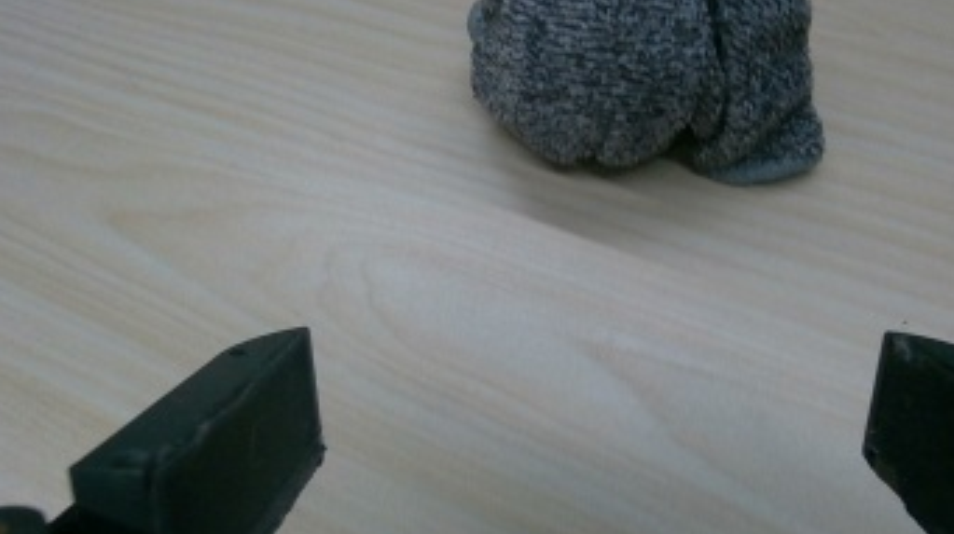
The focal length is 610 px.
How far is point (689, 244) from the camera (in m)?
0.187
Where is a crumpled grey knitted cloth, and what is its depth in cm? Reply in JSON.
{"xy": [647, 71], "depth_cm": 15.8}
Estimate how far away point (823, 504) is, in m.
0.150
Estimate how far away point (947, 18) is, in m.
0.238
